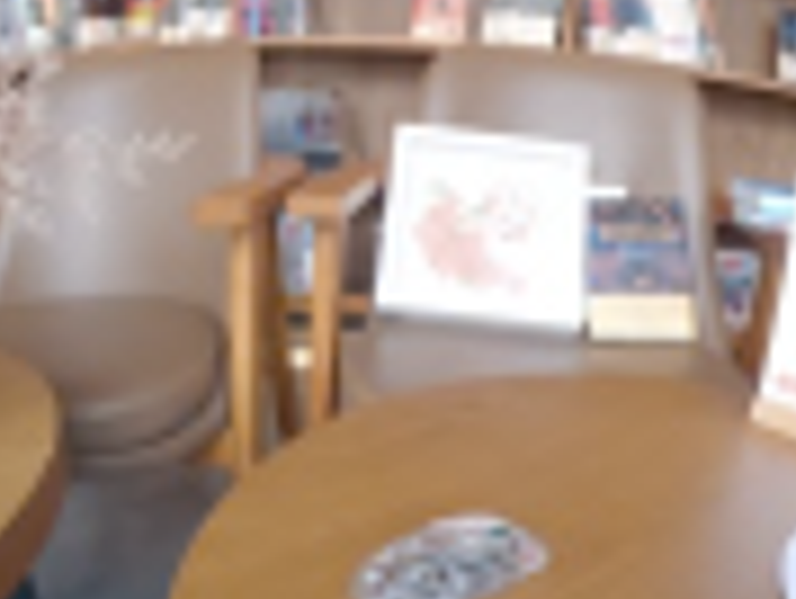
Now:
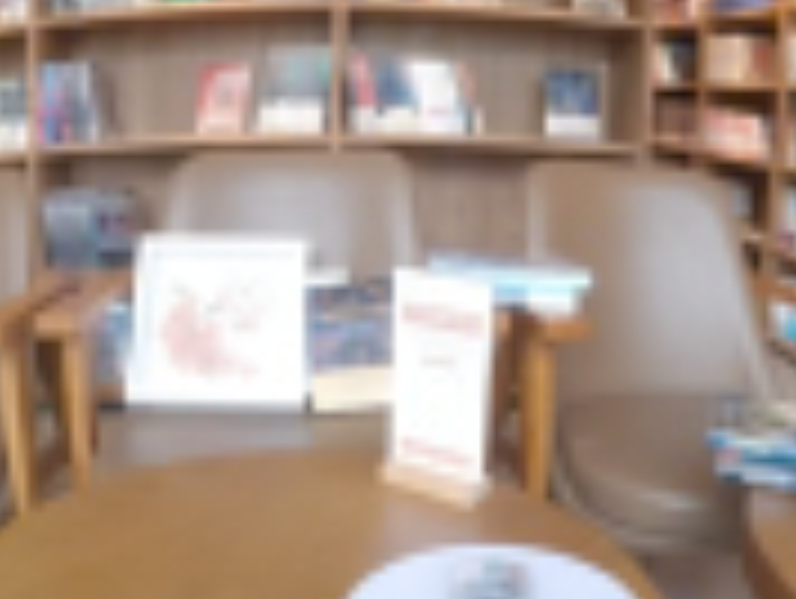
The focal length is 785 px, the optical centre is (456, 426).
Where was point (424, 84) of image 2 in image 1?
[663, 11]
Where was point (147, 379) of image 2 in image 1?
[400, 284]
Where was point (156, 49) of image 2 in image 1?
out of view
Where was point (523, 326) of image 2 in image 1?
out of view
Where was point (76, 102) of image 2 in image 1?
out of view
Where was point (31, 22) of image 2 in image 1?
out of view
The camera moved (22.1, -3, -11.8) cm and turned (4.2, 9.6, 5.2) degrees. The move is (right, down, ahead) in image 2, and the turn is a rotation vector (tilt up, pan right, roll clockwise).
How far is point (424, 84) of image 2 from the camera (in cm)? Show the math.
Same point in image 1: (663, 11)
Lens distortion: too large to triangulate
Depth: about 204.7 cm
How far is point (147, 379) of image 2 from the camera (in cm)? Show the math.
Same point in image 1: (400, 284)
Lens distortion: too large to triangulate
Depth: about 120.3 cm
